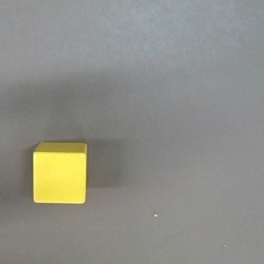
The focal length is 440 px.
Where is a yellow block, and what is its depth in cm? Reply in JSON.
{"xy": [60, 172], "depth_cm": 41.0}
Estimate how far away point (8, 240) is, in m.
0.474
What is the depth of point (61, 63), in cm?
44.3
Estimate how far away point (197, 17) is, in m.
0.432
